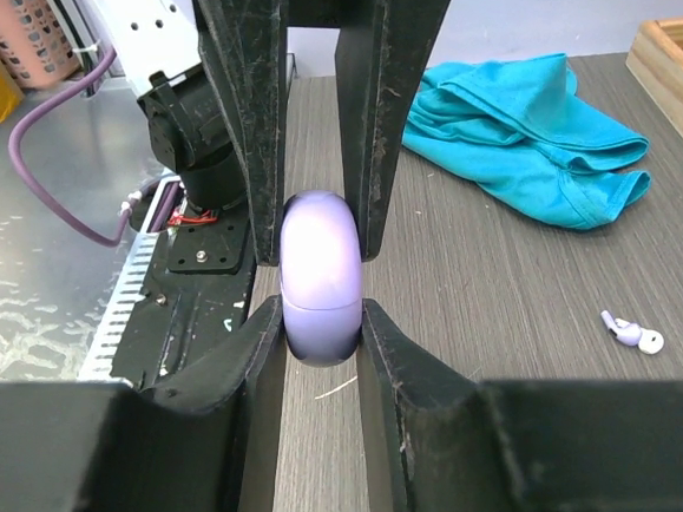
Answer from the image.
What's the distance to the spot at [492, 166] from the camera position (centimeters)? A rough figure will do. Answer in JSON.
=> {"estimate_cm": 44}
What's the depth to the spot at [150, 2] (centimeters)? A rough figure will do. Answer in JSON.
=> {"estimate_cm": 33}
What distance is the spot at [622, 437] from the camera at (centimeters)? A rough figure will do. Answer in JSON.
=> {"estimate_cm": 3}
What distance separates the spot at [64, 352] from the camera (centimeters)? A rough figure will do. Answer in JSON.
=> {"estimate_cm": 38}
